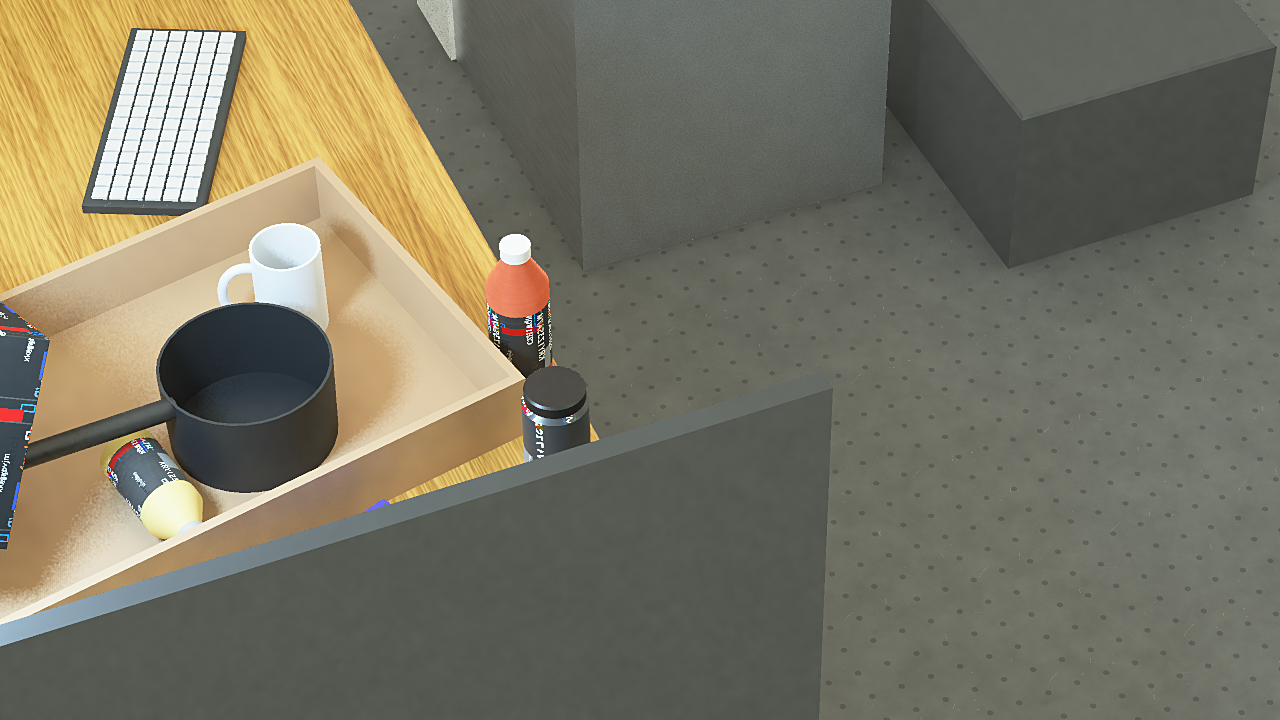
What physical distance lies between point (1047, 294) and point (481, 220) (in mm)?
795

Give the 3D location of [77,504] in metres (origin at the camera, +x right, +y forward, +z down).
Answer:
(-0.541, 3.001, 0.139)

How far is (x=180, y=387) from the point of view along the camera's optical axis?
3071 millimetres

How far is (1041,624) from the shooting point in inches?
151.10

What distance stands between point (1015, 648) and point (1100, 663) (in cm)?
10.4

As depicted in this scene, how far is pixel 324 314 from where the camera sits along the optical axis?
315.6 centimetres

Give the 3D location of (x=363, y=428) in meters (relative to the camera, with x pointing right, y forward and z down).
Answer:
(-0.272, 3.069, 0.067)

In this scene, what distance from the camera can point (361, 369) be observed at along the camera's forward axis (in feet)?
10.262

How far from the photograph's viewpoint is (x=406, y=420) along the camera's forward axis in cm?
307.6

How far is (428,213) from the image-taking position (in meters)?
3.299

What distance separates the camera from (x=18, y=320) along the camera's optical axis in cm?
282.4

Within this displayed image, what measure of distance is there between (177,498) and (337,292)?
0.365 meters

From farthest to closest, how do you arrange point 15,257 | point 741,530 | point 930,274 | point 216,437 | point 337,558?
point 930,274 → point 15,257 → point 216,437 → point 741,530 → point 337,558

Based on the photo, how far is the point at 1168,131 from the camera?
13.897ft

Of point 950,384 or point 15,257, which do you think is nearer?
point 15,257

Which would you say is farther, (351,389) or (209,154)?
(209,154)

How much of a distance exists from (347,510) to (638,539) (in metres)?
0.623
